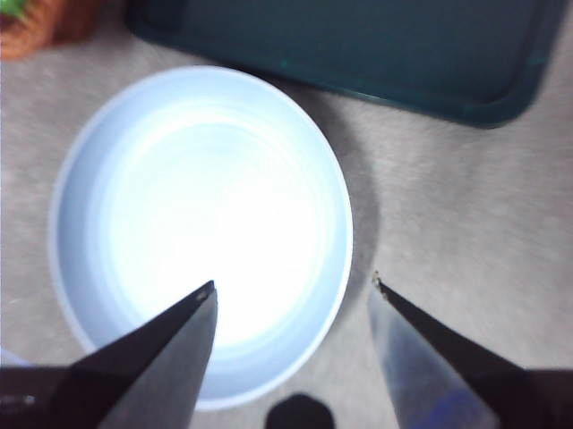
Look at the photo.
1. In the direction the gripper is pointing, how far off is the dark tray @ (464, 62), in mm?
About 116 millimetres
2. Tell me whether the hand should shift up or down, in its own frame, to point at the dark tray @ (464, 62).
Up
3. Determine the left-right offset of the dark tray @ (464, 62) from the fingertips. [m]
0.091 metres right
